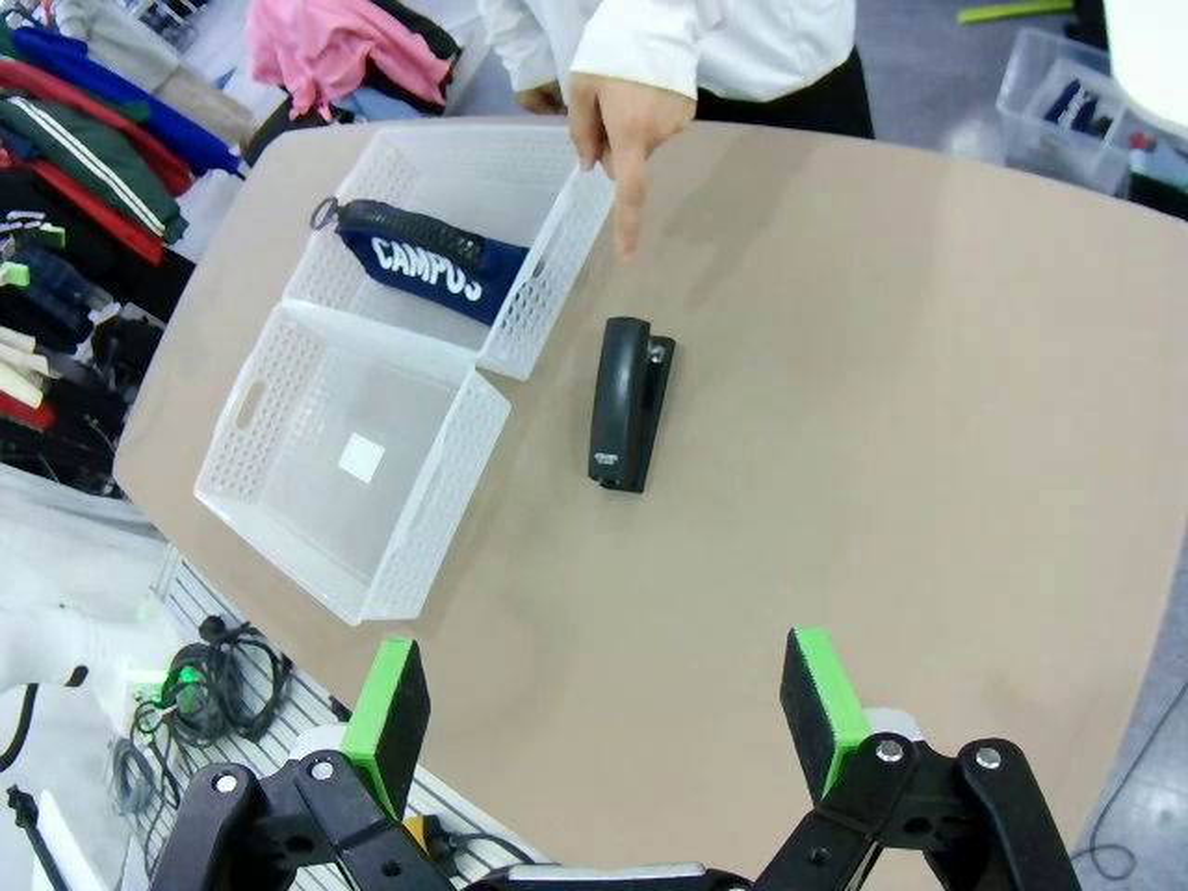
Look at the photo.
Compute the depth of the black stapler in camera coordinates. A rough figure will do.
~45cm.
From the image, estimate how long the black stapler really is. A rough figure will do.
~12cm.
